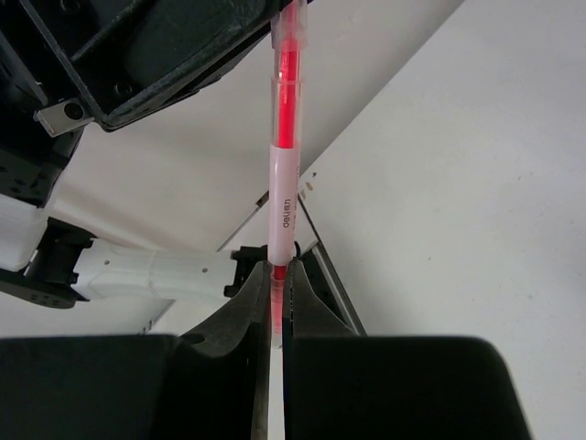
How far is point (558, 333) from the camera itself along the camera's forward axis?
0.303 metres

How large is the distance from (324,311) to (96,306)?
0.902 m

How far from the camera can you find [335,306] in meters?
0.488

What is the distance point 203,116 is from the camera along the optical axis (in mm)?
643

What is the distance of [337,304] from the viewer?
0.494 metres

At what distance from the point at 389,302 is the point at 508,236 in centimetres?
15.1

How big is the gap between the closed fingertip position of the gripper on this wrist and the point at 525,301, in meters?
0.291

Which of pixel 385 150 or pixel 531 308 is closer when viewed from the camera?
pixel 531 308

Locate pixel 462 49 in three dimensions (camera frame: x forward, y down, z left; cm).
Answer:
(53.4, -25.7, -25.1)

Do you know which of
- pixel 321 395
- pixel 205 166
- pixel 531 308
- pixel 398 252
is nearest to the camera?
pixel 321 395

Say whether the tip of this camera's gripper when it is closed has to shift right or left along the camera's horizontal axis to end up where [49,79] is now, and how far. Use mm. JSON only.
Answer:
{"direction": "left", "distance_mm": 88}

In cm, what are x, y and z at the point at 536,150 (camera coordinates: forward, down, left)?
(38.6, -7.7, -26.0)

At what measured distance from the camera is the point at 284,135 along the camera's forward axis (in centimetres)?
11.4

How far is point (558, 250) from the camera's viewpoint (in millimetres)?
330

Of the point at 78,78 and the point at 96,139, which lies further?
the point at 96,139

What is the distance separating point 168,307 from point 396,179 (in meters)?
0.655

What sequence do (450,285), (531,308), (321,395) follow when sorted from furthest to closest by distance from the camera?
(450,285), (531,308), (321,395)

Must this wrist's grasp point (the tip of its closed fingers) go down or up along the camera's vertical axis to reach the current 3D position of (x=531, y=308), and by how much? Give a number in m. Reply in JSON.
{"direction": "down", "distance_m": 0.059}

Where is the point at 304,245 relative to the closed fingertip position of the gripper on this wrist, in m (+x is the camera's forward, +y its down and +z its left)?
(0.456, 0.018, -0.021)

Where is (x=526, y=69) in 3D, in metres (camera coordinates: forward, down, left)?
(0.438, -0.188, -0.284)

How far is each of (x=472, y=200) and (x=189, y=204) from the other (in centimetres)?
53.5

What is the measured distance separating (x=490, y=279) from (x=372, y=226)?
0.184 meters

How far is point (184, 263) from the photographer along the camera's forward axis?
17.05 inches

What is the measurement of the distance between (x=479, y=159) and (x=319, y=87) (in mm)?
337

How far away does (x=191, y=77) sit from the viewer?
0.396ft

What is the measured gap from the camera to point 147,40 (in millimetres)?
119

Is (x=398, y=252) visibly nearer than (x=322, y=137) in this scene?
Yes
